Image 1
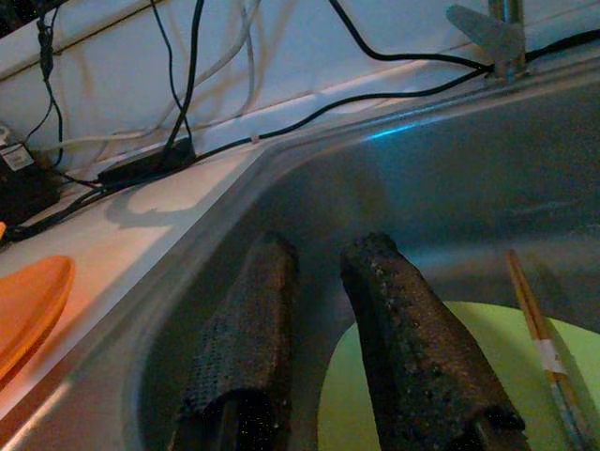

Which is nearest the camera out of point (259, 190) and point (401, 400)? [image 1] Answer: Point (401, 400).
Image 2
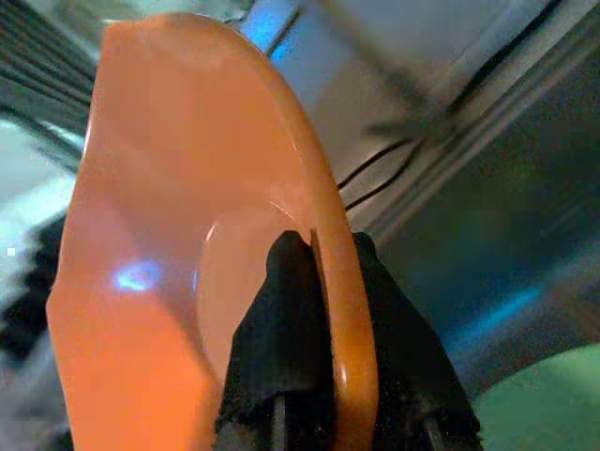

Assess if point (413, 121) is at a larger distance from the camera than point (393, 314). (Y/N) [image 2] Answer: Y.
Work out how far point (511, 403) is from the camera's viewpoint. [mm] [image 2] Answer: 327 millimetres.
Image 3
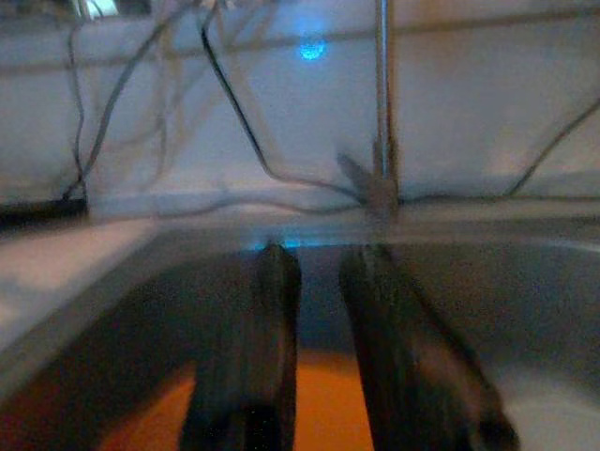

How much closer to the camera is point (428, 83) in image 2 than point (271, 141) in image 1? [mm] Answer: 77 millimetres.
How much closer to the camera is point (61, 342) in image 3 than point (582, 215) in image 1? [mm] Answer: 91 millimetres.
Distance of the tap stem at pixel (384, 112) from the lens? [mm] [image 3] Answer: 393 millimetres.
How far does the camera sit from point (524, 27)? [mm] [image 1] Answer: 346 millimetres.
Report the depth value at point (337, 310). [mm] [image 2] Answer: 60 millimetres.
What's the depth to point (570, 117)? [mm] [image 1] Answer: 315 millimetres.
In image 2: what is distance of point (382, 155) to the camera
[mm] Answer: 418 millimetres.
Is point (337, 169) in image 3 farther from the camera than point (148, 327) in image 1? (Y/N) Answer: Y.
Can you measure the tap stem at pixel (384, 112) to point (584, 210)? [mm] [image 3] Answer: 235 millimetres.
